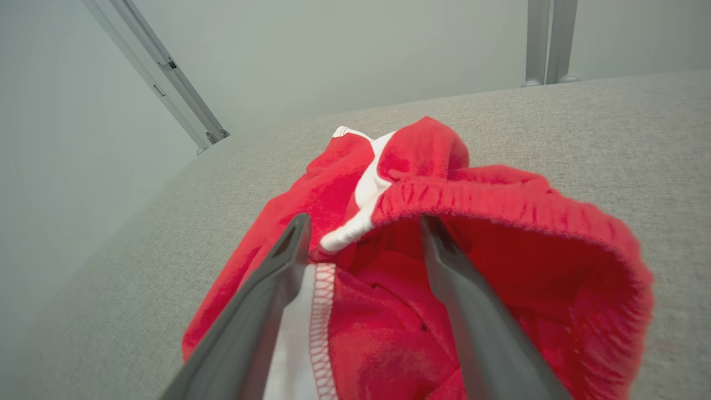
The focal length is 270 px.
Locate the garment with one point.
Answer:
[500,266]

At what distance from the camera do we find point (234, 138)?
1.705 feet

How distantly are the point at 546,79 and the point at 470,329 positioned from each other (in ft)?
2.08

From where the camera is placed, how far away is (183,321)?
0.22 meters

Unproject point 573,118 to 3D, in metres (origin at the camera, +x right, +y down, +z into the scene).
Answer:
(0.188, -0.069, 0.231)

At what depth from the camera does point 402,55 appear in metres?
0.60

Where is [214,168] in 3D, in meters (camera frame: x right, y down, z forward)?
(-0.218, -0.046, 0.423)

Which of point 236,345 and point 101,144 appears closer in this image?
point 236,345

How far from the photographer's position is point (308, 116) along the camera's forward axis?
0.81 m

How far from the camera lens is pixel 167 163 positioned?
810 mm

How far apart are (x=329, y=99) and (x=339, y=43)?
0.15 metres

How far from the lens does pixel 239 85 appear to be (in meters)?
0.83

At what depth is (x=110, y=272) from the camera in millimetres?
319

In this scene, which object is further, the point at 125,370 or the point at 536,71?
the point at 536,71

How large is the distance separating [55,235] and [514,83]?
3.464 feet

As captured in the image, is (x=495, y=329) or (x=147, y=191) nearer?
(x=495, y=329)

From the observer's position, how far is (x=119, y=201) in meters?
0.70

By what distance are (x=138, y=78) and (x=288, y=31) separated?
450 mm
